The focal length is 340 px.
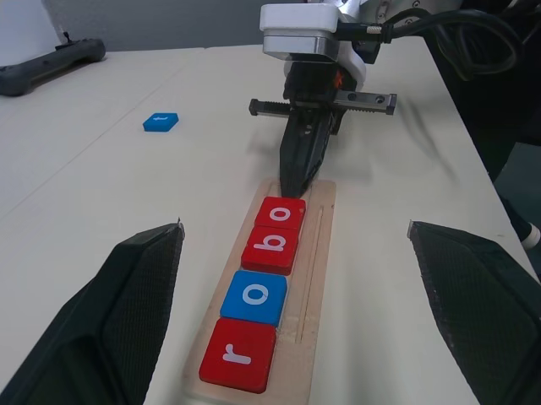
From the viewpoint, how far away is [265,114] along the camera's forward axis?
0.964ft

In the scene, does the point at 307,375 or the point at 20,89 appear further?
the point at 20,89

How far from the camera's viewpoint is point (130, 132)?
1.330 ft

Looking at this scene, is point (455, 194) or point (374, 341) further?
point (455, 194)

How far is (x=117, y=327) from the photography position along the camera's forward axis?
0.063 meters

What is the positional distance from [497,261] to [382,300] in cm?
13.1

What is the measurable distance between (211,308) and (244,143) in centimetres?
20.0

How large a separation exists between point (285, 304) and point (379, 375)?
59 millimetres

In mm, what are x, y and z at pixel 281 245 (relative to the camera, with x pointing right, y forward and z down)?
(7, 208, 25)

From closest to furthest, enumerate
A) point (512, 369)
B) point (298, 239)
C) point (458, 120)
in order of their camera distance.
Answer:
point (512, 369) → point (298, 239) → point (458, 120)

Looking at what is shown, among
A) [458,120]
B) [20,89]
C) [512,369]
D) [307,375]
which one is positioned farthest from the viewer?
[20,89]

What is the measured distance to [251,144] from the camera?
0.349 m

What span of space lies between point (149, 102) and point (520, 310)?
501mm

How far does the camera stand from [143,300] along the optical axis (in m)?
0.073

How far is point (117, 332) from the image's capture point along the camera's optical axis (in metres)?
0.063

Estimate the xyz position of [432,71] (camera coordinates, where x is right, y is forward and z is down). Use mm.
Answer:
(228, 465, -188)

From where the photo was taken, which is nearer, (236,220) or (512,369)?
(512,369)

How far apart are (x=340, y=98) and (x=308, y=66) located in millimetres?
34

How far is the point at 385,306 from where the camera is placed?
0.191 metres

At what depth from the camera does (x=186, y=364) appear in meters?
0.173

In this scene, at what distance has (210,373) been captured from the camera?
15.3 centimetres

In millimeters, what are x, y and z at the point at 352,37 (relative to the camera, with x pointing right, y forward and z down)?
(50, 201, -101)

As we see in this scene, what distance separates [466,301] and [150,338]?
0.239ft
